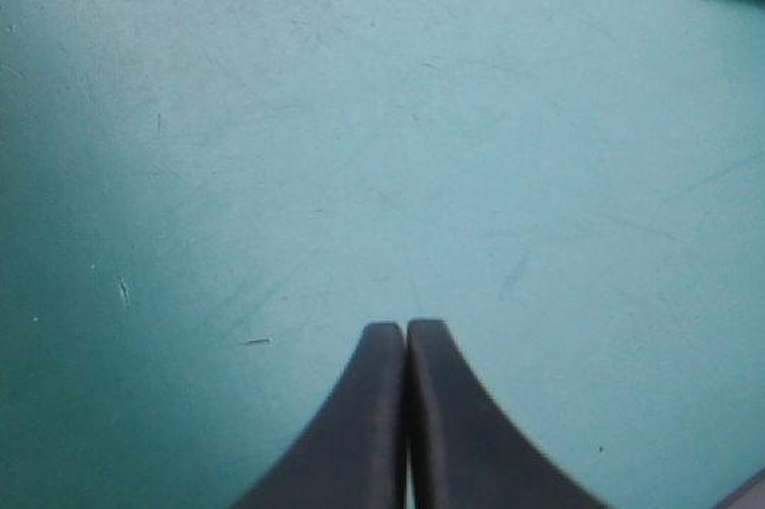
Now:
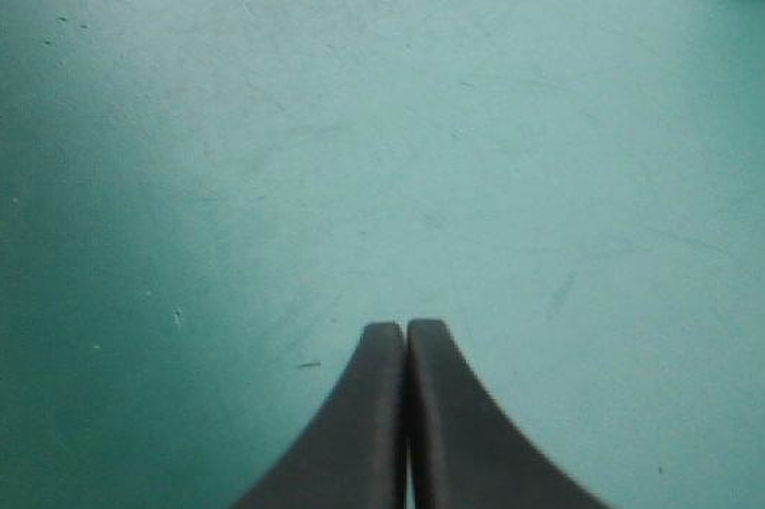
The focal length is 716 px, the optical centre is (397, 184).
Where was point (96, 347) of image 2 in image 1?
[38, 318]
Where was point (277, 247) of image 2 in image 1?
[230, 222]
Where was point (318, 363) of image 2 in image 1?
[267, 339]
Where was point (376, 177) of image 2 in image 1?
[334, 155]
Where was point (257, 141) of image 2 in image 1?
[213, 115]
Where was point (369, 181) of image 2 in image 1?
[326, 159]
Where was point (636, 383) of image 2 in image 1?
[584, 366]
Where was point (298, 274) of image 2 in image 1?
[250, 250]
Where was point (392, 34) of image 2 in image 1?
[356, 12]
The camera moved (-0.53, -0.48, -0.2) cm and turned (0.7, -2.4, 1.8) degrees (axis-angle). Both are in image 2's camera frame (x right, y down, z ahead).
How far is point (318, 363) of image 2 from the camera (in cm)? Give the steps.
Same point in image 1: (267, 339)
Lens distortion: small
Without the rotation = (267, 339) rotated by (-0.7, 2.4, -1.8) degrees = (302, 351)
Parallax in x = 302 − 318 = -16 px
Pixels from centre = 302 − 397 = -95 px
Depth = (focal length × move right − pixels from centre × move ahead) ÷ parallax = (716 × (-0.53) − (-95) × (-0.2)) ÷ (-16) = (-379.48 − 19) ÷ (-16) = -398.48 ÷ (-16) = 24.9 cm
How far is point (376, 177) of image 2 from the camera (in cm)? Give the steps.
Same point in image 1: (334, 155)
Lens distortion: small
Without the rotation = (334, 155) rotated by (-0.7, 2.4, -1.8) degrees = (363, 165)
Parallax in x = 363 − 376 = -13 px
Pixels from centre = 363 − 397 = -34 px
Depth = (focal length × move right − pixels from centre × move ahead) ÷ parallax = (716 × (-0.53) − (-34) × (-0.2)) ÷ (-13) = (-379.48 − 6.8) ÷ (-13) = -386.28 ÷ (-13) = 29.7 cm
